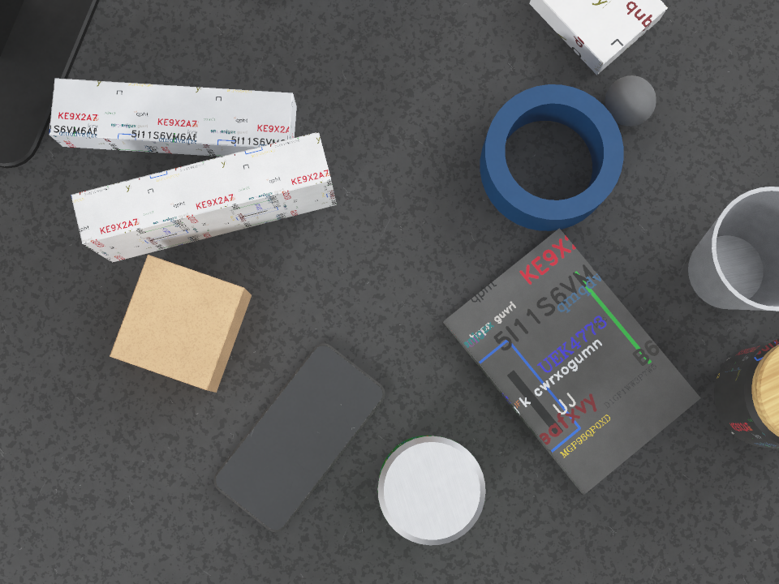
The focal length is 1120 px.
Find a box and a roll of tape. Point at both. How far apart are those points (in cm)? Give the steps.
Box: pixel (181, 324), depth ≈ 83.8 cm
Roll of tape: pixel (570, 115), depth ≈ 87.9 cm
Difference across the image ≈ 34.1 cm
Depth difference = 87.9 − 83.8 = 4.1 cm
Straight-line distance = √(difference across the image² + depth difference²) = √(34.1² + 4.1²) = 34.3 cm
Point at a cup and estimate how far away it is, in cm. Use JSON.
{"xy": [741, 255], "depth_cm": 89.0}
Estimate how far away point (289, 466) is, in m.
0.864
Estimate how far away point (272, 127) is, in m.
0.866
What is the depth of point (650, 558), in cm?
86.4
